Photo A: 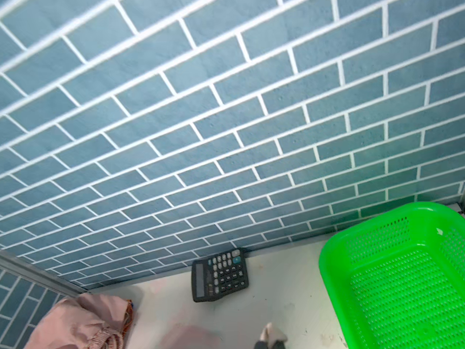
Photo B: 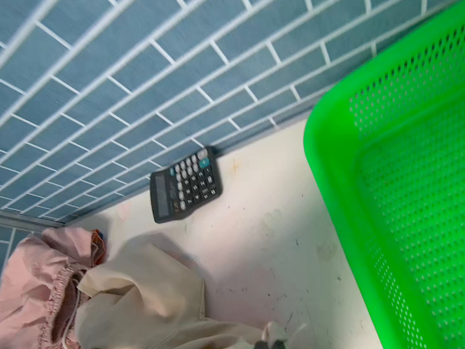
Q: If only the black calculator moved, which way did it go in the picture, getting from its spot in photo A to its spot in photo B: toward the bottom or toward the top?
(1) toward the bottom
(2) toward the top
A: 2
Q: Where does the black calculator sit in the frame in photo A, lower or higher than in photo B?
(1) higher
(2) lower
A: 2
